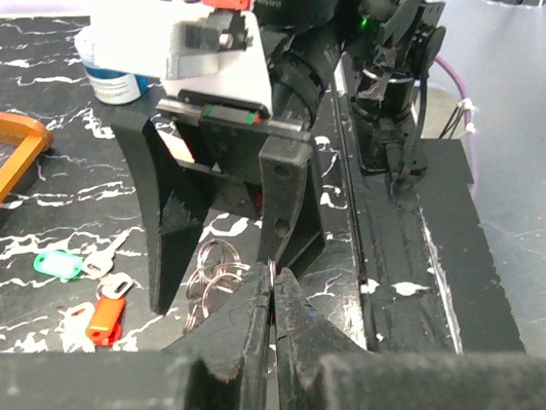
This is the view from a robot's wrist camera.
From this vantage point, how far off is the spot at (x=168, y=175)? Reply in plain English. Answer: Looks like 24.3 cm.
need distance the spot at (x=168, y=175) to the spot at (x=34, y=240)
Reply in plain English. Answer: approx 24.9 cm
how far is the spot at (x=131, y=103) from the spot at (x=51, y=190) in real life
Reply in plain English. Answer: roughly 14.6 cm
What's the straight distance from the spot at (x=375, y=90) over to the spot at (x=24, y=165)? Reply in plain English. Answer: Close to 36.6 cm.
